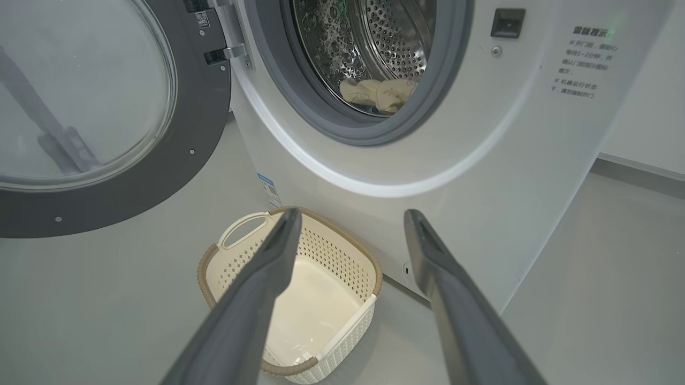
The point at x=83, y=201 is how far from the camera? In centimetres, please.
34.5 cm or so.
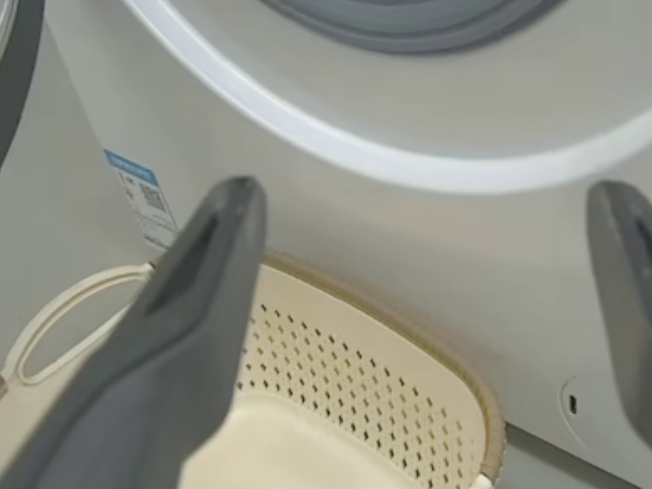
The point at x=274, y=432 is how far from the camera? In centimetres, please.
59.9 cm or so.
